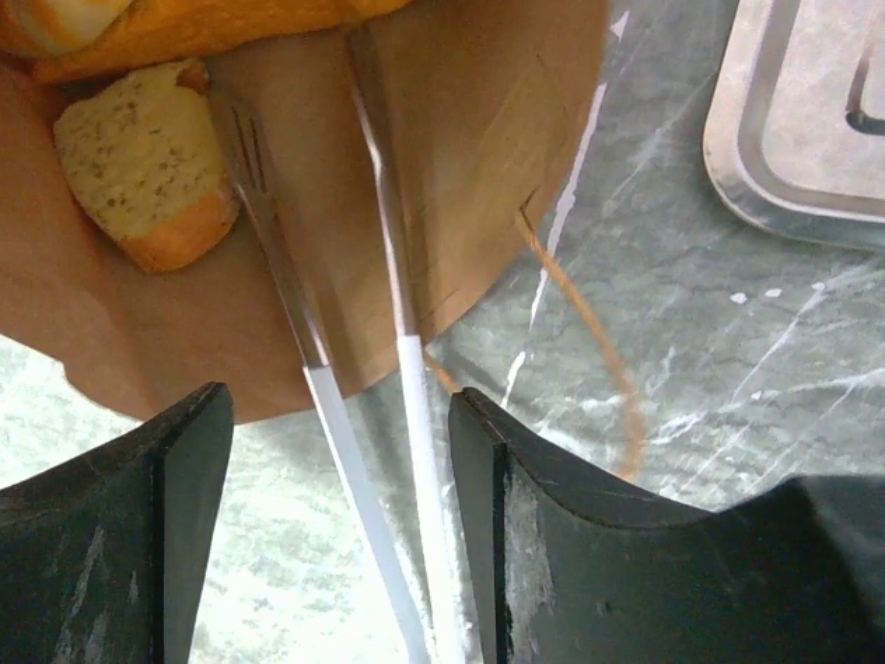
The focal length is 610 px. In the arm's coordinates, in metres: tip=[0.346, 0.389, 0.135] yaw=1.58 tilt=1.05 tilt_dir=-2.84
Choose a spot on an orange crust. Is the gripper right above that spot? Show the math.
Orange crust: at (193, 230)
Spot straight below the gripper: (483, 396)
Gap right in the image: about -0.127 m
Gap up in the image: about 0.078 m
Image right, in the arm's axes = (cos(yaw), sin(yaw)) = (cos(1.58), sin(1.58)) = (-0.009, 1.000)
Image up, in the arm's axes = (-sin(yaw), cos(yaw)) = (-1.000, -0.009)
Move = gap right * image right + gap up * image up = -0.127 * (-0.009, 1.000) + 0.078 * (-1.000, -0.009) = (-0.077, -0.128) m
Target = tip + move = (0.346, 0.389) + (-0.077, -0.128) = (0.269, 0.261) m
Distance to move = sqrt((-0.077)^2 + (-0.128)^2) = 0.149 m
Lined up (within 0.02 m)? 0.149 >= 0.02, so no
